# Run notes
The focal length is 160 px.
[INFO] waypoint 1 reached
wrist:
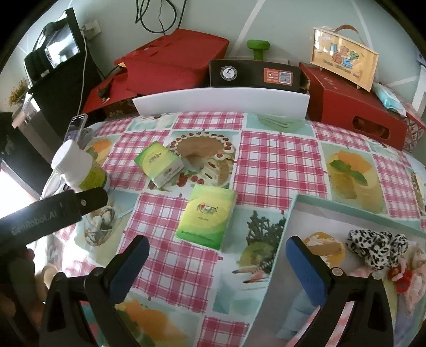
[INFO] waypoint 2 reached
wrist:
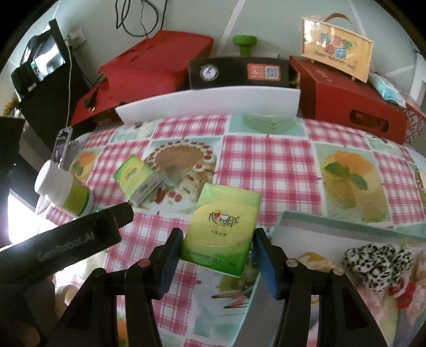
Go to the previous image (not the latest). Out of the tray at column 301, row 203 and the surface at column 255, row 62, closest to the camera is the tray at column 301, row 203.
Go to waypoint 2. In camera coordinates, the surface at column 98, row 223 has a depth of 7 centimeters.
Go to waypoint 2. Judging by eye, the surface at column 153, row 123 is 27 centimeters from the camera.
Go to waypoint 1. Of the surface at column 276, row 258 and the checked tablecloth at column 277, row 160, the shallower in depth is the surface at column 276, row 258.
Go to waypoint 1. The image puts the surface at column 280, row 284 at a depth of 13 centimeters.
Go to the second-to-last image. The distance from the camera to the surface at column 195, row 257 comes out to 16 centimeters.
